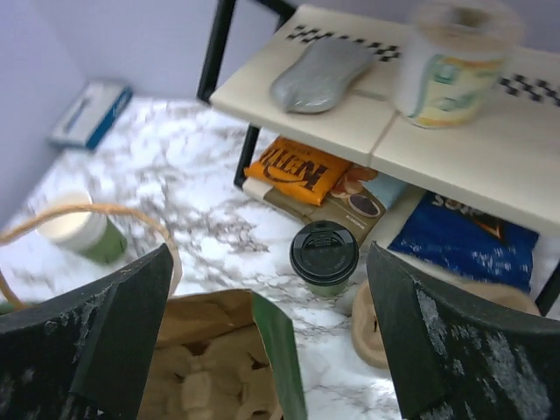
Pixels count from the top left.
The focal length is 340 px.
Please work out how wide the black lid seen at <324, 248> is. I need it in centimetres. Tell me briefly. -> That'd be about 8.7 cm.
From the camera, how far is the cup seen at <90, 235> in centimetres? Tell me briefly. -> It's roughly 51.3 cm from the lens.
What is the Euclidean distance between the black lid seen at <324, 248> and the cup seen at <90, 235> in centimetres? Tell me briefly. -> 35.0 cm
